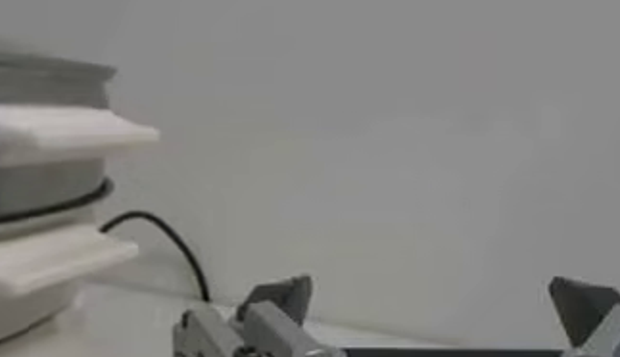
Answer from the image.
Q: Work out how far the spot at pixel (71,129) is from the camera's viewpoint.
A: 0.283 m.
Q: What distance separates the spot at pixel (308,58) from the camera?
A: 0.591 m.
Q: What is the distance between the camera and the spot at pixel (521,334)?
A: 0.546 m.
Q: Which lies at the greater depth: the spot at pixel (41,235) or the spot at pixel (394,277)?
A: The spot at pixel (394,277).
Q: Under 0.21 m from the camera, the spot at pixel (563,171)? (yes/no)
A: No.
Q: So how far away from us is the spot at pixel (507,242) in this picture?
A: 0.540 m.
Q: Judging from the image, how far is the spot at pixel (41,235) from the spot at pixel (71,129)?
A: 0.060 m.
